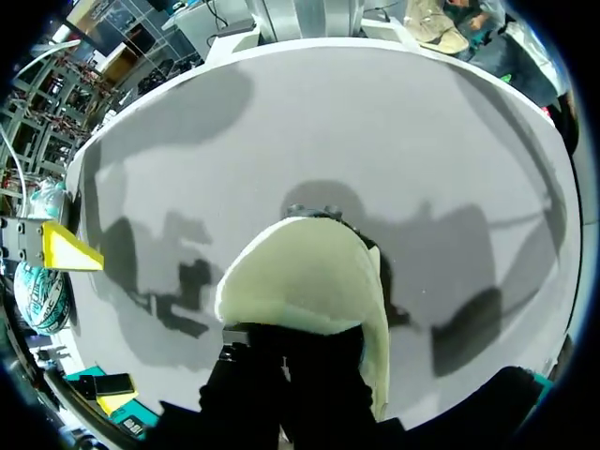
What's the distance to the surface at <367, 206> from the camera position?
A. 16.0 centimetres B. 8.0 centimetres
A.
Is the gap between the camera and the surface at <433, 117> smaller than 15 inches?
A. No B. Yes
B.
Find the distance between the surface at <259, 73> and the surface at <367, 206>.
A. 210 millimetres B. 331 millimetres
A.
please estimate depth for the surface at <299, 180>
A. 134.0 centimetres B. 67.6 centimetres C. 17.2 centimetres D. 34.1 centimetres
C.
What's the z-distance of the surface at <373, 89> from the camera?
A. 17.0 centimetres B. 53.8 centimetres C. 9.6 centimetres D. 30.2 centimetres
A.
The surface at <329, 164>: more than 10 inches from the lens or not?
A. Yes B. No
B.
